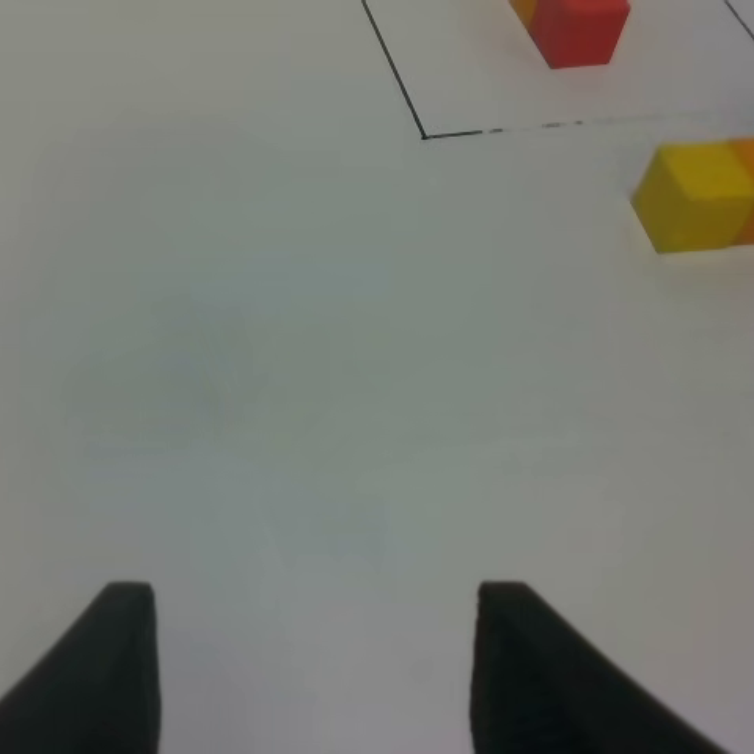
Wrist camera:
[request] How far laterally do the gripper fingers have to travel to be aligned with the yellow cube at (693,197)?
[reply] Just about 0.194 m right.
